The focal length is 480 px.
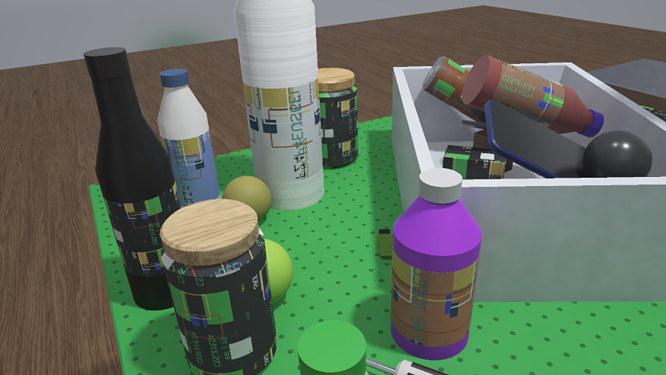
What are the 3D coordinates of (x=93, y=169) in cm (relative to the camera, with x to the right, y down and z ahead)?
(-110.7, -8.4, 223.5)

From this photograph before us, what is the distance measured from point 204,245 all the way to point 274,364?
0.439ft

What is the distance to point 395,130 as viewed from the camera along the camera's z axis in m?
0.690

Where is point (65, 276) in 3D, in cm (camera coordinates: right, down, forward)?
(-84.9, 28.1, 153.4)

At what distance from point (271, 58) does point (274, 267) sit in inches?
8.90

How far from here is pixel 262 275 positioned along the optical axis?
0.350 m

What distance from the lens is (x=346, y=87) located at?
65.1cm

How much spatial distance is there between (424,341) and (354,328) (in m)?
0.180

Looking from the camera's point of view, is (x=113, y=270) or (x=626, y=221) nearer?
(x=626, y=221)

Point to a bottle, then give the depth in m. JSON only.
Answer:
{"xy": [186, 140], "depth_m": 0.549}

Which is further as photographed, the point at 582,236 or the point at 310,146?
the point at 310,146

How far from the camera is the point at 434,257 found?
1.117 feet

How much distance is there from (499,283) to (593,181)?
0.118m

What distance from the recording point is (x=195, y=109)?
1.801 ft

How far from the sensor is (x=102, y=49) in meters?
0.374

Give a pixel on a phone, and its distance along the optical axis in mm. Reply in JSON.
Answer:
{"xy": [532, 143], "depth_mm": 465}

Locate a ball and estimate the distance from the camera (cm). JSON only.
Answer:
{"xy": [250, 194], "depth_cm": 54.3}

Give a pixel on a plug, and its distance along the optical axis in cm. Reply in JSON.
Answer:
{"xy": [385, 244], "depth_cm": 51.6}

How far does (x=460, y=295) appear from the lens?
35.9 centimetres

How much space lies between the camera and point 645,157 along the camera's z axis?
43.0 cm
